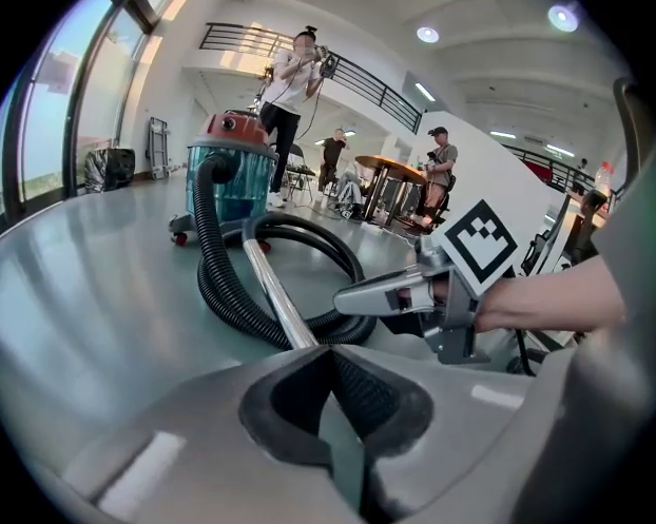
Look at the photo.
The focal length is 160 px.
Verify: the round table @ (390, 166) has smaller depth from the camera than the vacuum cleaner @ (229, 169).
Nope.
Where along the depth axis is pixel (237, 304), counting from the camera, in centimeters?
19.8 centimeters.
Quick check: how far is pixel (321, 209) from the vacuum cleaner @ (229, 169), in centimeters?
145.6 centimeters.
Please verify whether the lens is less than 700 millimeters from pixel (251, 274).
Yep.
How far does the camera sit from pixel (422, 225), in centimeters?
213.0 centimeters.
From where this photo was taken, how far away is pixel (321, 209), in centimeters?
175.3 centimeters.
